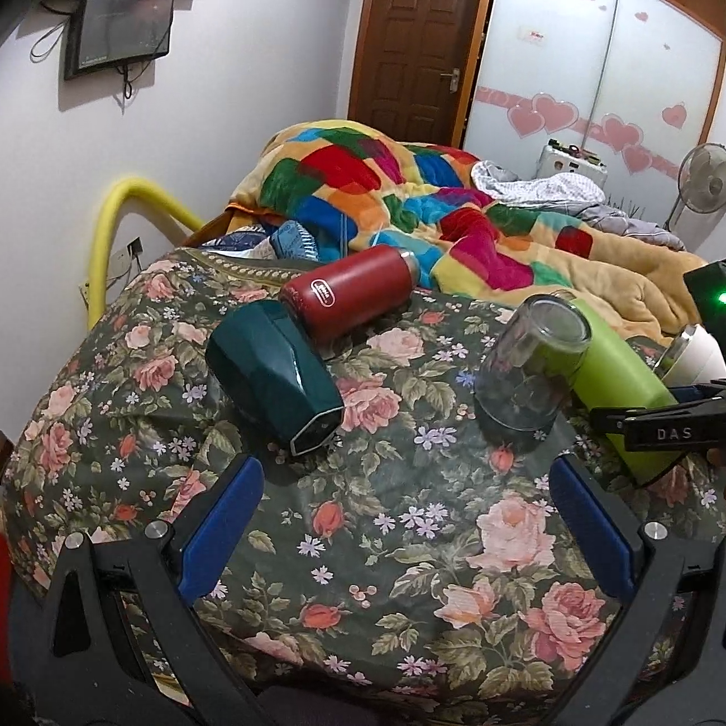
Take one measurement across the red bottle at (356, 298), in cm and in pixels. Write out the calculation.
True size ≈ 5.6 cm
Edge pixels: (338, 259), (367, 321)
Apparent size = √((367 - 338)² + (321 - 259)²) = 68 px
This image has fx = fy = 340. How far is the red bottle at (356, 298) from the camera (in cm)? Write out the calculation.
Depth = focal length × true size / apparent size = 340 × 5.6 / 68 = 28.0 cm
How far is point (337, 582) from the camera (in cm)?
16.1
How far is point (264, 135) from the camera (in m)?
1.45
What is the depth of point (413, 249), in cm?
55.4
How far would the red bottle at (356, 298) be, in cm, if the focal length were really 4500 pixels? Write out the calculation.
Depth = focal length × true size / apparent size = 4500 × 5.6 / 68 = 370.6 cm
